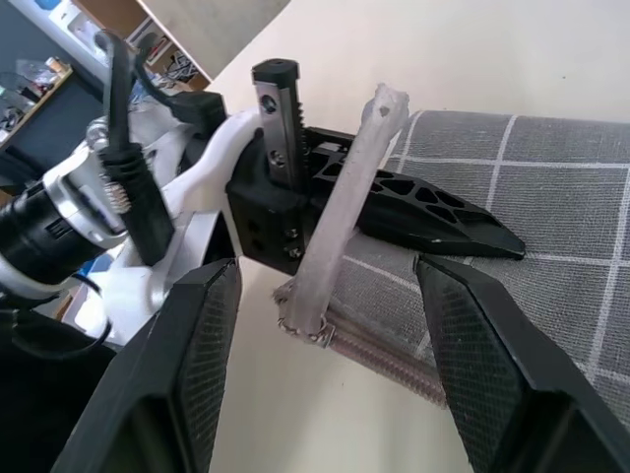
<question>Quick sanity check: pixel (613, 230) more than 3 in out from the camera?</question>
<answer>Yes</answer>
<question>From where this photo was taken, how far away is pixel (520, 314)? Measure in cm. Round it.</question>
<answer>7 cm</answer>
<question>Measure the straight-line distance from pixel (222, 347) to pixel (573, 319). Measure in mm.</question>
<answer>104 mm</answer>
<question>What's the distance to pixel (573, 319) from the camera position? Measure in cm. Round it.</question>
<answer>12 cm</answer>
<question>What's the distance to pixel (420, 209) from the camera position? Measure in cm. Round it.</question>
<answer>13 cm</answer>
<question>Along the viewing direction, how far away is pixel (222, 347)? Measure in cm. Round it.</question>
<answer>8 cm</answer>
